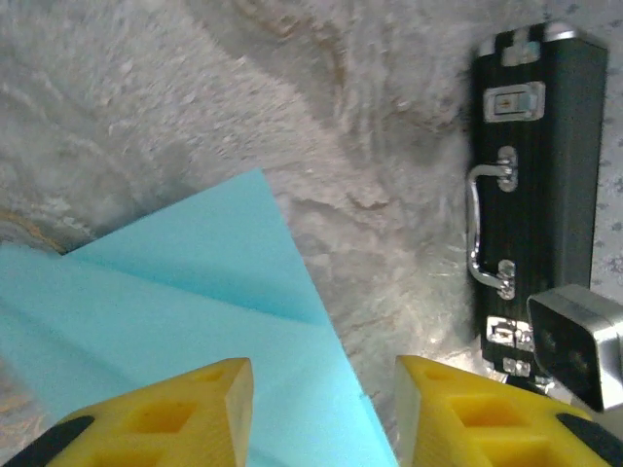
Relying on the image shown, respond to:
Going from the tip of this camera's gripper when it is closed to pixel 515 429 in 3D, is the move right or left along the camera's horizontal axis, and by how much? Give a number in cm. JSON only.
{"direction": "right", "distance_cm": 3.0}

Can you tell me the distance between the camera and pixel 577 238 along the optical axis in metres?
0.331

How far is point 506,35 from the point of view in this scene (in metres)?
0.282

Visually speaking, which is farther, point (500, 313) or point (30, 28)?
point (500, 313)

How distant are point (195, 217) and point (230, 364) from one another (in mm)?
71

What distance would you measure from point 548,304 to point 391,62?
0.158 metres

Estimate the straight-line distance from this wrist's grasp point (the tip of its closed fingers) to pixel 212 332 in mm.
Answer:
66

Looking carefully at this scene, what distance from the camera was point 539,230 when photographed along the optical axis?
29.5cm

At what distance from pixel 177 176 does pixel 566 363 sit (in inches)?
7.32

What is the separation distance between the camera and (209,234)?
0.144 m

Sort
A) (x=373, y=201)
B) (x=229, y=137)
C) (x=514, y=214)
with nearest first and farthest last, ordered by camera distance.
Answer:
(x=229, y=137) < (x=373, y=201) < (x=514, y=214)

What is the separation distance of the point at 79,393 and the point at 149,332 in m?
0.027

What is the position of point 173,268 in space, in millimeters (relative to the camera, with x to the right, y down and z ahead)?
(-51, 12, 136)

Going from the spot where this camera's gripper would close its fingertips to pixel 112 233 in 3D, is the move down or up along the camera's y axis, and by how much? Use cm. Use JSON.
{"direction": "up", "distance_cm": 3.5}

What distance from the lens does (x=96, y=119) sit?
0.117m

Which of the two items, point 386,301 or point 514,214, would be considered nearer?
point 386,301

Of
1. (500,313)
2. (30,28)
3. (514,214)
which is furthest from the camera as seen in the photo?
(500,313)

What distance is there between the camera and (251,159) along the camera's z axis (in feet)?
0.529

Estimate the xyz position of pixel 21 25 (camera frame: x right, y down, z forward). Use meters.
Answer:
(-0.079, -0.056, 0.102)

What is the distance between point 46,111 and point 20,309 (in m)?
0.057

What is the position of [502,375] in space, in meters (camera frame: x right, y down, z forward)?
(0.185, 0.140, 0.376)

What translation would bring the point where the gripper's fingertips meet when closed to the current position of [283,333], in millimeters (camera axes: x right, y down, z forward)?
(-15, 7, 70)

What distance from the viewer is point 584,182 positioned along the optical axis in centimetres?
33.0

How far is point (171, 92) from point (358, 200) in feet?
0.385

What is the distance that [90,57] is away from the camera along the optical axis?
11.4cm

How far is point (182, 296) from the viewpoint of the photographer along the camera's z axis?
13.9cm
